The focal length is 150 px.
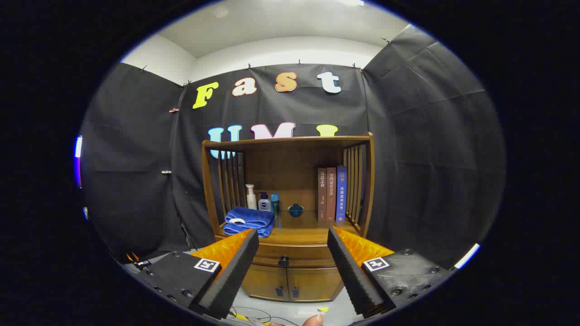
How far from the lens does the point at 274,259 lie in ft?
1.505

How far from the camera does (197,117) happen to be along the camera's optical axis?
1117mm

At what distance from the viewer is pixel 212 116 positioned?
1108 millimetres

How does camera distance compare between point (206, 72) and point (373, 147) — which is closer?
point (373, 147)

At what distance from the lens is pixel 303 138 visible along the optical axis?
424 mm

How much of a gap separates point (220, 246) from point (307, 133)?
102.9 cm

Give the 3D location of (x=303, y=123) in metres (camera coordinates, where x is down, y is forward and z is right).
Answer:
(-0.386, 1.044, 0.076)

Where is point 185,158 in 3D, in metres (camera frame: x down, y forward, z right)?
(-0.117, 1.124, -1.008)

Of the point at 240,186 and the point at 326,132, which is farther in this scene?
the point at 326,132

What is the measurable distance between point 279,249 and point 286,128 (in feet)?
2.931

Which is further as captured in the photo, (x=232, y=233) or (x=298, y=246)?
(x=232, y=233)

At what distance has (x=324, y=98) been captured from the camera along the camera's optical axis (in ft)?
3.368

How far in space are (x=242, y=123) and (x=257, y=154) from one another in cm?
48.4

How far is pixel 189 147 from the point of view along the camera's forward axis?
1.110 m

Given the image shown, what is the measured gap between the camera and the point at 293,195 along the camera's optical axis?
2.596 feet

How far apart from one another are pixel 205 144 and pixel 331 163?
0.599 meters

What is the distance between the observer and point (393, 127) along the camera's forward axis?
84.3 cm
